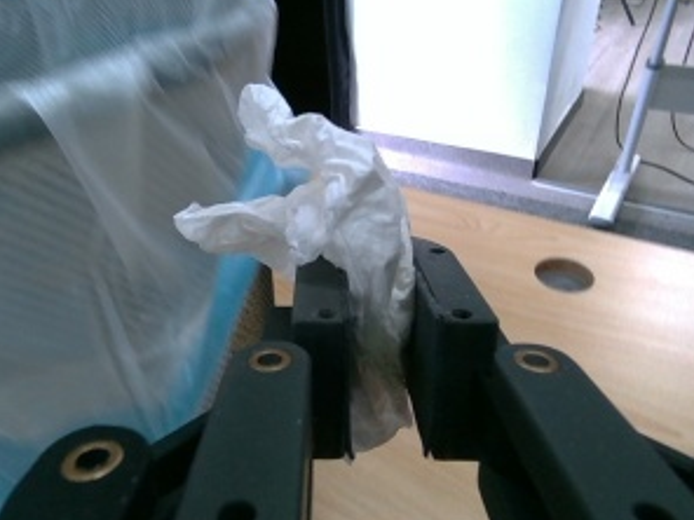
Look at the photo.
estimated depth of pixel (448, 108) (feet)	6.0
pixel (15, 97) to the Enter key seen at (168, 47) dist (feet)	Not in view
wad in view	True
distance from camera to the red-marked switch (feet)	Not in view
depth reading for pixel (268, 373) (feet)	0.2
